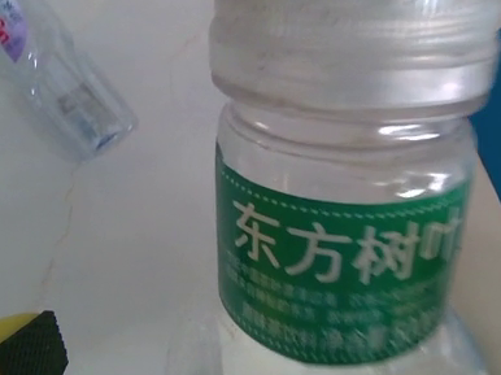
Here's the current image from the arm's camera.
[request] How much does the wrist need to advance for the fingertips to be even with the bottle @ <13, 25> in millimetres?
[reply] 273 mm
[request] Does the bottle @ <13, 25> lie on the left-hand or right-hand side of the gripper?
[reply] left
